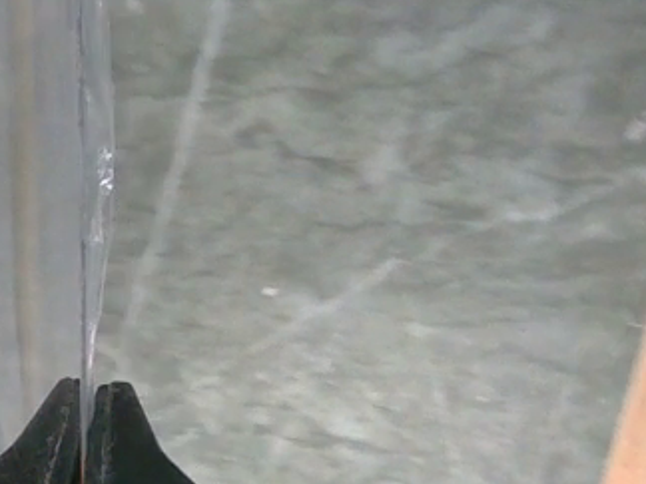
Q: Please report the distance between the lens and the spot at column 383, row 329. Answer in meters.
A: About 0.276 m
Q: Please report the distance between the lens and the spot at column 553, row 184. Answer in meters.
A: About 0.246 m
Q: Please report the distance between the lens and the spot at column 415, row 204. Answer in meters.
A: About 0.264 m
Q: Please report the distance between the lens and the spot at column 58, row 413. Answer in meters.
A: About 0.115 m
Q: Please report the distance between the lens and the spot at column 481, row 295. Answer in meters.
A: About 0.260 m
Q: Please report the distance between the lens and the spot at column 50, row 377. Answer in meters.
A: About 0.345 m
